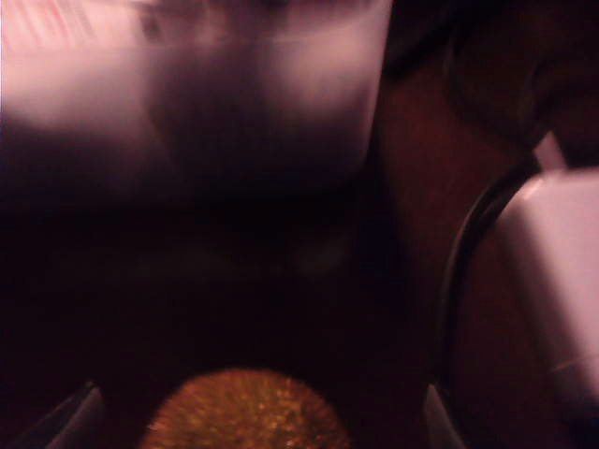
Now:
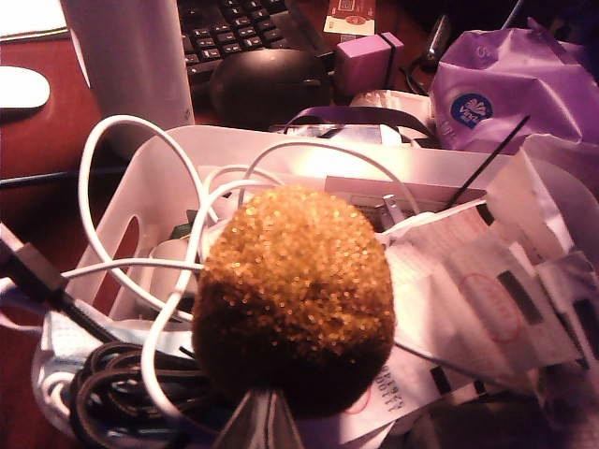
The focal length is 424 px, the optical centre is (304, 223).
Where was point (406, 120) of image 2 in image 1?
out of view
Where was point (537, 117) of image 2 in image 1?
out of view
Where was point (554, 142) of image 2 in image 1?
out of view
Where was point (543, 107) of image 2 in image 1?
out of view
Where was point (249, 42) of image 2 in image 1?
out of view
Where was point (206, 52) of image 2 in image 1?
out of view
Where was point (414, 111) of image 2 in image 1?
out of view
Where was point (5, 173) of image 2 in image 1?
out of view
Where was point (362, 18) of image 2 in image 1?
out of view
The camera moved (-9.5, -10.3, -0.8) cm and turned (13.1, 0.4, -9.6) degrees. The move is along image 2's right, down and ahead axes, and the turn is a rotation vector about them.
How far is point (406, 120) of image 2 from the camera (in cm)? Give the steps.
Match in image 1: out of view, so can't triangulate
Estimated depth ≈ 34.0 cm
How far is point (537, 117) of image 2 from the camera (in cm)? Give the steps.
Match in image 1: out of view, so can't triangulate
Estimated depth ≈ 24.7 cm
